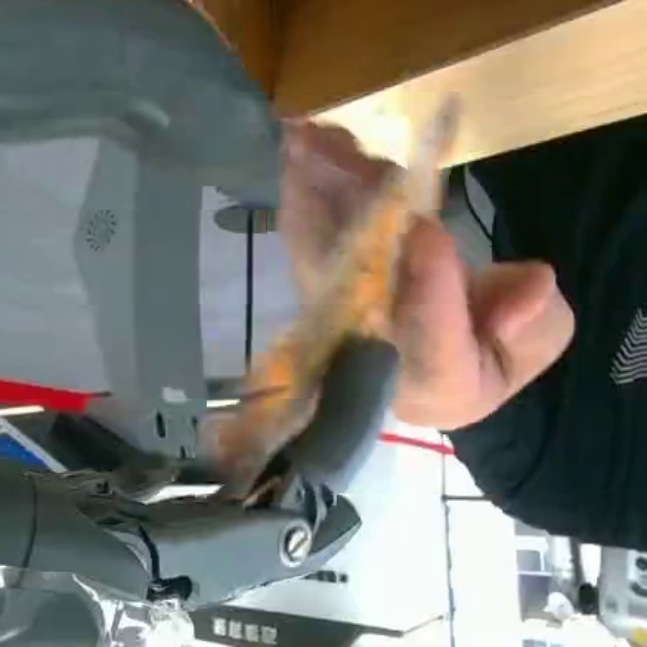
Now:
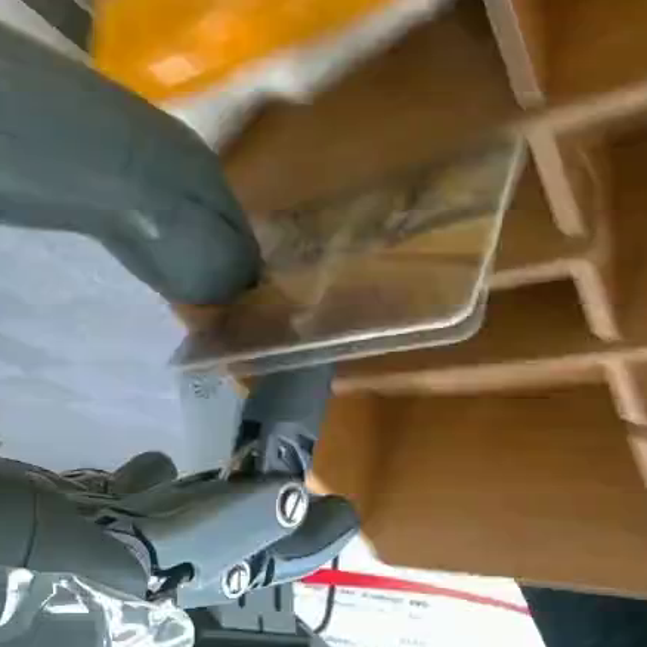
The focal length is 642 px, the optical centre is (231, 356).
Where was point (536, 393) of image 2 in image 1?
out of view
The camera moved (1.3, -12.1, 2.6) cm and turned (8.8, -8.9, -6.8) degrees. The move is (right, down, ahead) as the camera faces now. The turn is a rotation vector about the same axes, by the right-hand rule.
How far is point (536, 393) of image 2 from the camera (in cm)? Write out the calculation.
Match in image 1: out of view, so can't triangulate
Estimated depth ≈ 21.2 cm
